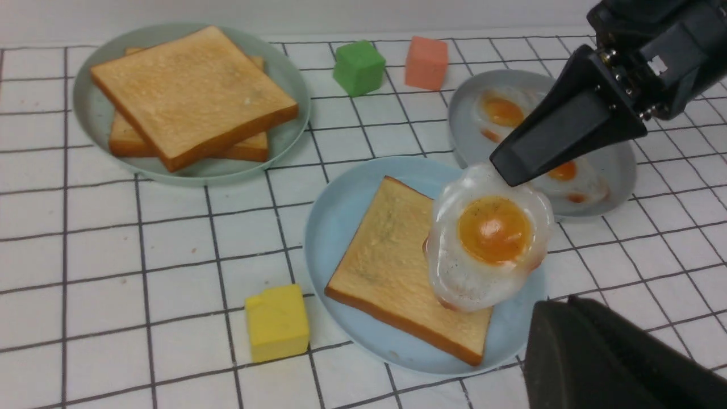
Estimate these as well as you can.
At what distance from the camera does point (55, 153) appear? Roughly is fine. Answer in a sentence.
Seen from the camera, point (55, 153) lies at a depth of 40 cm.
Does the camera see point (509, 362) from a shorter distance than point (282, 342)? Reply YES or NO.
NO
depth of point (214, 293)
Roughly is fine. Answer in a sentence.
The estimated depth of point (214, 293) from the camera is 36 cm.
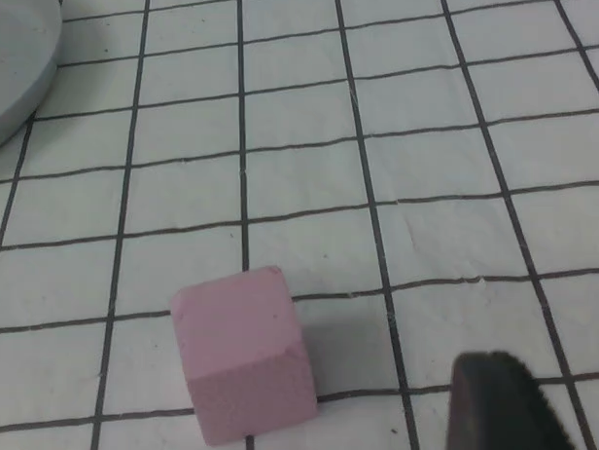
At what distance from the camera does point (217, 131) appear? Roughly is fine. Answer in a sentence.
Seen from the camera, point (217, 131) lies at a depth of 37 cm.
Does the camera see point (589, 298) from a shorter distance than point (497, 56)? Reply YES or NO.
YES
depth of point (157, 364)
Roughly is fine. Answer in a sentence.
The estimated depth of point (157, 364) from the camera is 29 cm.
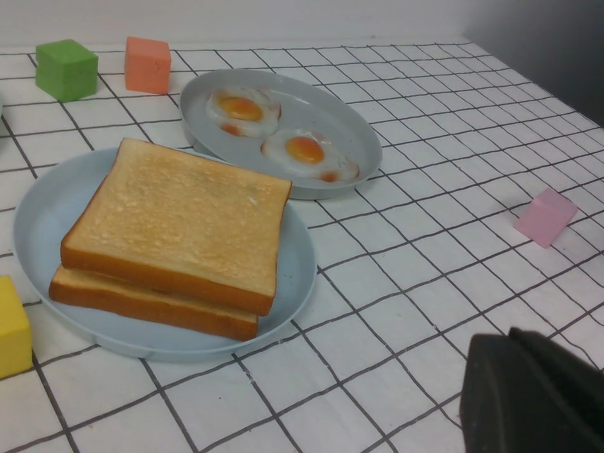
At what distance from the camera does point (221, 222) appear? Roughly is fine. Answer in a sentence.
Seen from the camera, point (221, 222) lies at a depth of 36 cm.
Does the camera see point (443, 151) from a shorter distance than point (502, 27)? Reply YES or NO.
YES
depth of point (201, 297)
Roughly is fine. Answer in a sentence.
The estimated depth of point (201, 297) from the camera is 33 cm.
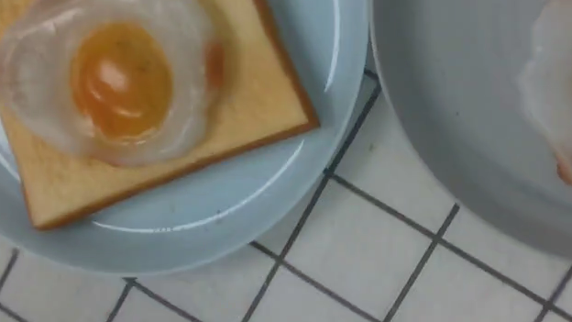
At what distance from the camera does point (286, 225) appear? Roughly is fine. Answer in a sentence.
Seen from the camera, point (286, 225) lies at a depth of 32 cm.
depth of point (470, 261)
Roughly is fine. Answer in a sentence.
The estimated depth of point (470, 261) from the camera is 31 cm.
